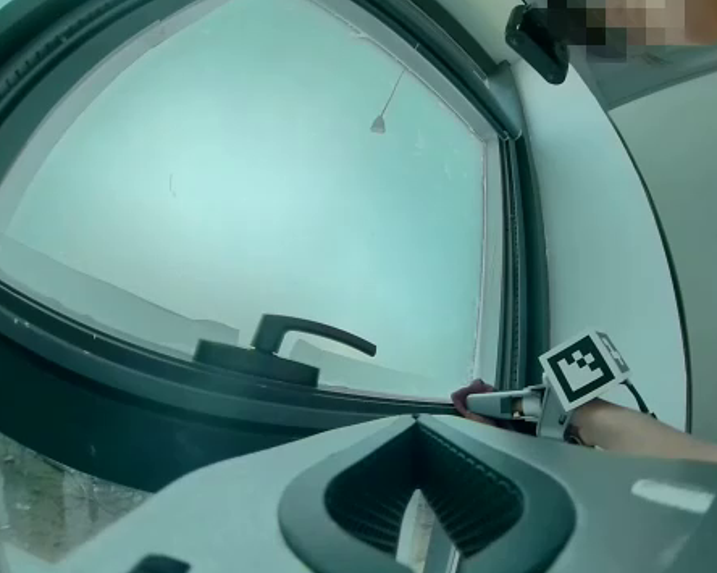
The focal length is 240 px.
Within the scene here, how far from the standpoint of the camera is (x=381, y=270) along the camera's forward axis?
359 millimetres

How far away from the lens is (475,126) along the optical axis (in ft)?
1.947

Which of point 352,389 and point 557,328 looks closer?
point 352,389

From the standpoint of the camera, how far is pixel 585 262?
380 millimetres

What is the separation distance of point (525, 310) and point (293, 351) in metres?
0.423

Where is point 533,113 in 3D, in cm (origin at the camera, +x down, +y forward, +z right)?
(-62.0, 61.4, 57.4)

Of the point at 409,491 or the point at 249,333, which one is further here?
the point at 249,333

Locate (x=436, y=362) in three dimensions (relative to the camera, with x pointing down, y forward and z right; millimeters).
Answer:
(128, 382, 129)

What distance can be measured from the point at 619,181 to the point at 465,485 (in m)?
0.705

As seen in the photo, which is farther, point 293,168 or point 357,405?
point 293,168

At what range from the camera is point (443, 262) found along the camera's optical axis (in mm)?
434

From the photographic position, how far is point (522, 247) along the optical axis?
0.454 metres

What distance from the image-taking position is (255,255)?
0.275m

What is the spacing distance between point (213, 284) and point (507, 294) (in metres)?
0.486

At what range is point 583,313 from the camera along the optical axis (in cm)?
35.4

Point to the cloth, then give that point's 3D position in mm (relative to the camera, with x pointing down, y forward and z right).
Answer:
[461, 399], at (157, 295, 137)

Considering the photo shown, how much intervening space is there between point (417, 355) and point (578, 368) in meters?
0.230

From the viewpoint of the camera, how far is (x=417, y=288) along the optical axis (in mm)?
389
